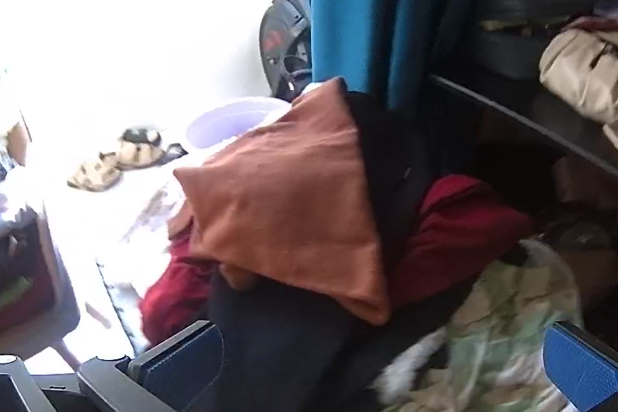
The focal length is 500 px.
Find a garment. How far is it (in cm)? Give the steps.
Pixel: (467, 228)
Edge pixels: (421, 208), (471, 276)
Apparent size = √((471 - 421)² + (276 - 208)²) = 84 px
Real size ≈ 11.1 cm
Distance = focal length × real size / apparent size = 500 × 11.1 / 84 = 66.1 cm
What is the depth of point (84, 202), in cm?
167.1
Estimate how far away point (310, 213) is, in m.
0.60
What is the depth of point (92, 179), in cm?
175.2
